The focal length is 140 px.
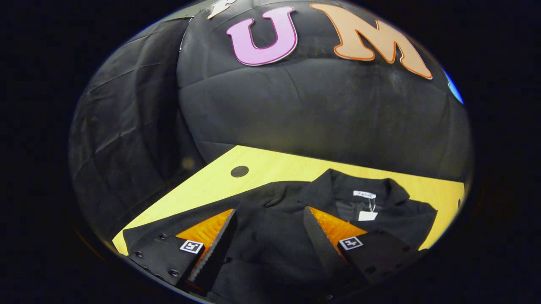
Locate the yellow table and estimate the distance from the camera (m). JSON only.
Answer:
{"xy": [270, 169], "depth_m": 0.382}

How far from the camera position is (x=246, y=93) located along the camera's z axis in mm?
431

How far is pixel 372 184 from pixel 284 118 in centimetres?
34.7

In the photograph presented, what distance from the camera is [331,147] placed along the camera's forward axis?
1.363 ft

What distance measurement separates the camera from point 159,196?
2.413ft

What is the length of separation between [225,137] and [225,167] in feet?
0.810

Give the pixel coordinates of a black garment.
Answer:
(296, 211)

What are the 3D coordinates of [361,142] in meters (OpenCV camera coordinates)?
(0.288, -0.079, 0.352)

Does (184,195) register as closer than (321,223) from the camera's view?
No

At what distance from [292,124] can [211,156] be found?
0.494 m

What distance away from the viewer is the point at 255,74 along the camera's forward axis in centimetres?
37.5

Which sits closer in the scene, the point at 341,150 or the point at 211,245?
the point at 211,245

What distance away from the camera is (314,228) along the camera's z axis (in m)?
0.105

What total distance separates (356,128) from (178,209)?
536 millimetres

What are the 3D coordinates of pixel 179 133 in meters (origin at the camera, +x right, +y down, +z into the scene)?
(-0.511, -0.210, 0.679)

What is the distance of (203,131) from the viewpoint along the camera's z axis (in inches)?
24.63

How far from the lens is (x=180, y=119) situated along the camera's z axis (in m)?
0.636

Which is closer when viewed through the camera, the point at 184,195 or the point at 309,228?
the point at 309,228

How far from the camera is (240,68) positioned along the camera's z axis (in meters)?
0.371
